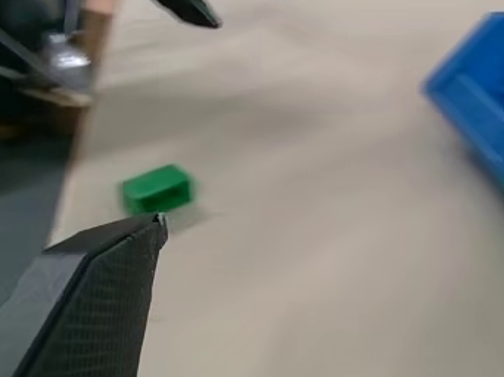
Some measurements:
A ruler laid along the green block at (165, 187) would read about 3.3cm.
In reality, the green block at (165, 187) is 2.2cm wide.
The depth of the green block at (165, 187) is 28.2cm.
